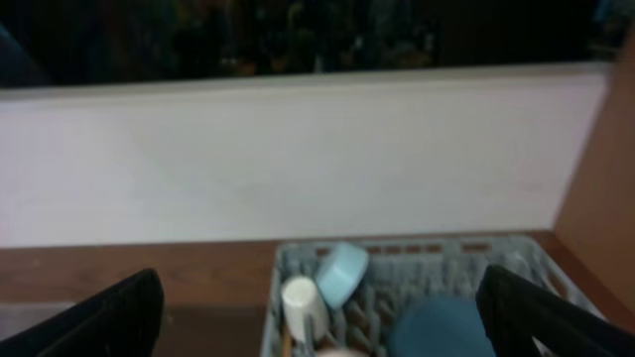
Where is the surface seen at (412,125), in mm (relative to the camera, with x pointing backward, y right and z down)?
(-652, 198, -104)

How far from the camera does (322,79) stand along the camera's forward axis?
0.623 metres

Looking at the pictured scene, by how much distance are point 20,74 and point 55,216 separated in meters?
0.327

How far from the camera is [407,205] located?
0.744 m

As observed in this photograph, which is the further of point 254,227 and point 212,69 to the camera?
point 254,227

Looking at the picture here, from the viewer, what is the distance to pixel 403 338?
0.461 metres

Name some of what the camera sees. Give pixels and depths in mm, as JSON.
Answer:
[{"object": "white wall", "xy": [297, 158], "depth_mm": 689}]

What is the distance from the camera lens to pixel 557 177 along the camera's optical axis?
2.308 ft

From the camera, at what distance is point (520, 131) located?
654mm

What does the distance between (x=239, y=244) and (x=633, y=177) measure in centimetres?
80.4

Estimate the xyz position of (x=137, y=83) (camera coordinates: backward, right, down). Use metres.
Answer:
(-0.674, -0.374, -0.197)

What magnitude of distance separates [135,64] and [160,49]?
0.066 m

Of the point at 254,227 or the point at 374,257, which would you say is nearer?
the point at 374,257

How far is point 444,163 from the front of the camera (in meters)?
0.690

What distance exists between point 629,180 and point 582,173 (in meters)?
0.098

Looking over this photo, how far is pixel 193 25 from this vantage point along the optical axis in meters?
0.625

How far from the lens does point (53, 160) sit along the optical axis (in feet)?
2.295

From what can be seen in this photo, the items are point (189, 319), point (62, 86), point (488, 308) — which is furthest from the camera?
point (62, 86)
